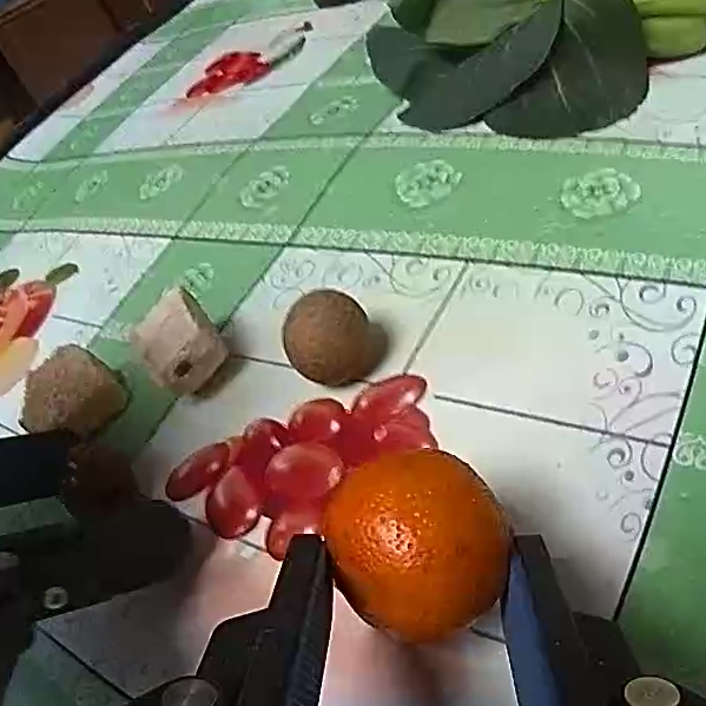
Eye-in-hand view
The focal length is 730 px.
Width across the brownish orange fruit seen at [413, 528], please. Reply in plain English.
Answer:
It's about 0.029m across.
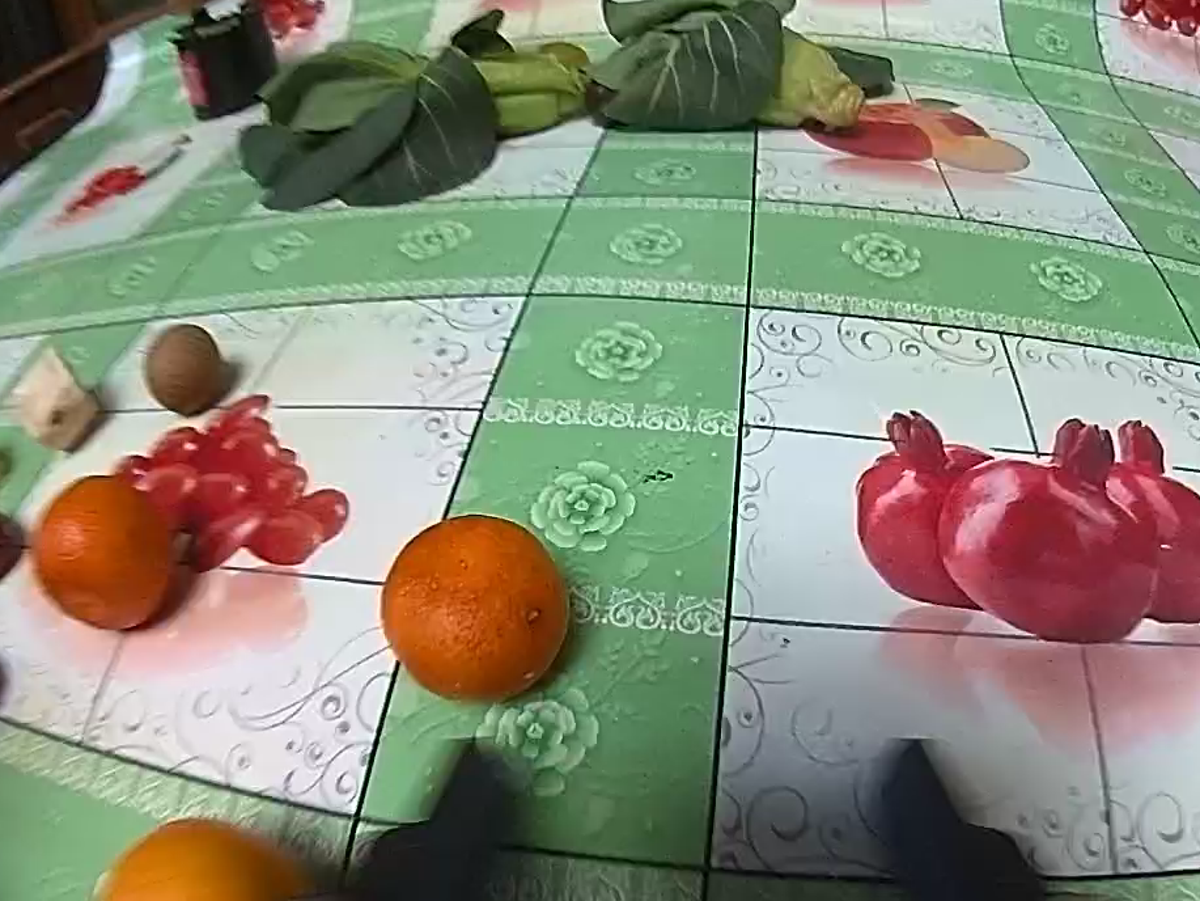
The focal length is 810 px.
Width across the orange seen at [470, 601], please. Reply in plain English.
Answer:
It's about 0.030m across.
